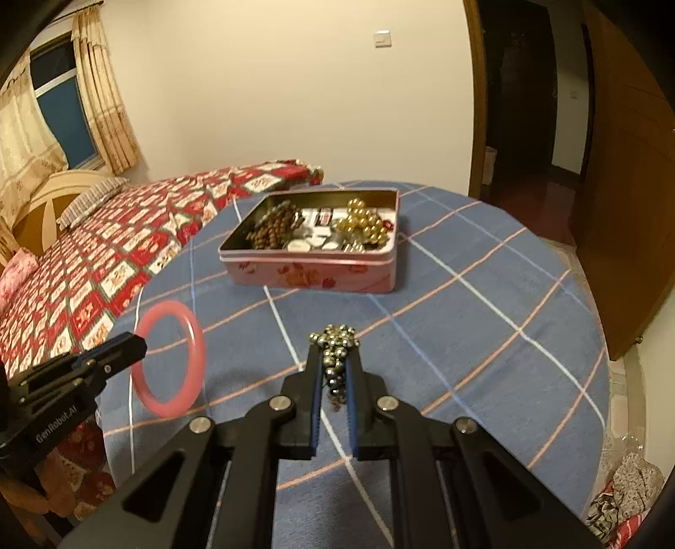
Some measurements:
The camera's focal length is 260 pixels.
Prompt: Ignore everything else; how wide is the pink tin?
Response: around 20.8 centimeters

